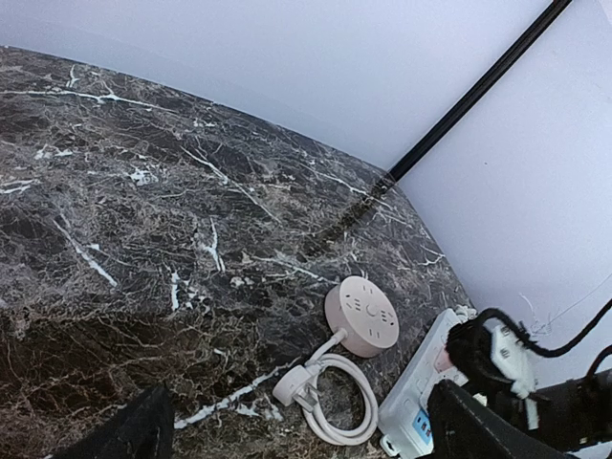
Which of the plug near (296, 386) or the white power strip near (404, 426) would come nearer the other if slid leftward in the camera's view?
the white power strip
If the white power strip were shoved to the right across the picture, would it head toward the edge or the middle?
the edge
